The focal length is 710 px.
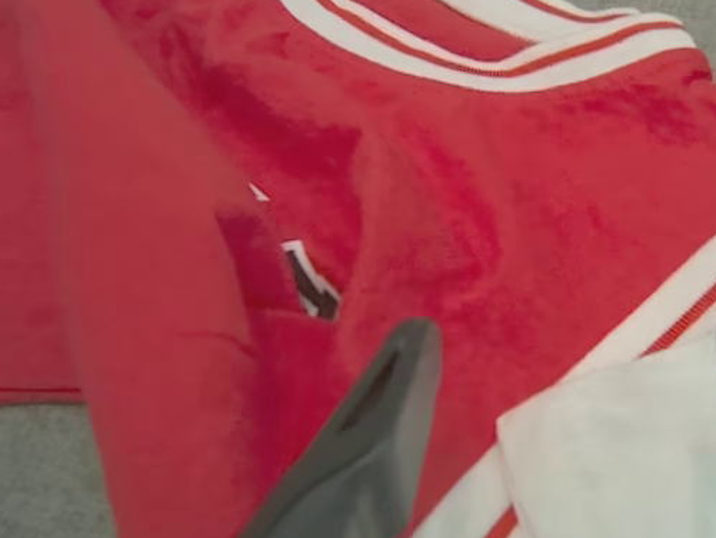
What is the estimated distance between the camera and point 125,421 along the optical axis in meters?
0.133

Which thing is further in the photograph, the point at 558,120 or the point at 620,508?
the point at 558,120

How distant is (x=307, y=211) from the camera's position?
0.593 feet

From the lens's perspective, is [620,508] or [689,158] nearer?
[620,508]

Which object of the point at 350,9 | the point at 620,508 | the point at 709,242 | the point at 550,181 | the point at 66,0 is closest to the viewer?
the point at 620,508

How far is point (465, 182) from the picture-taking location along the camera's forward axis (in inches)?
7.02

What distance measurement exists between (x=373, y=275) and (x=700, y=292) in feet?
0.241

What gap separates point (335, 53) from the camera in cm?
21.7

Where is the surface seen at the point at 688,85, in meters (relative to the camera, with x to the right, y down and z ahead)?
(0.090, -0.052, 0.182)

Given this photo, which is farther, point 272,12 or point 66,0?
point 272,12

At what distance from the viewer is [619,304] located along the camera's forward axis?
153mm

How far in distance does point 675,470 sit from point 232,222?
101 millimetres

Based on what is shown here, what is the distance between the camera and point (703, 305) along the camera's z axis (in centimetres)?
14.6

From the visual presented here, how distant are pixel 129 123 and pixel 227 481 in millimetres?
81

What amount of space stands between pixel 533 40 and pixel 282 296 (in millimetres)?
113

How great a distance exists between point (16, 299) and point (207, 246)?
75 millimetres

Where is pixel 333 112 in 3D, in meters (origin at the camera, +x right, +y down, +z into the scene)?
(-0.006, -0.040, 0.191)

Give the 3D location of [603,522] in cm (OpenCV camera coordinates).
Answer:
(4.4, 4.7, 12.3)

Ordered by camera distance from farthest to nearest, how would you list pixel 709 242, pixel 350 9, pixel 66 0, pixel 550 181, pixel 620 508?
pixel 350 9 > pixel 66 0 > pixel 550 181 > pixel 709 242 > pixel 620 508

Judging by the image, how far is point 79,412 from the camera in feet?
0.600

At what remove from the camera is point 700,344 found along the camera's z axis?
0.463 feet

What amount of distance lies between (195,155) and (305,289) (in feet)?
0.119

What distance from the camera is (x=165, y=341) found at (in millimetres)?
137
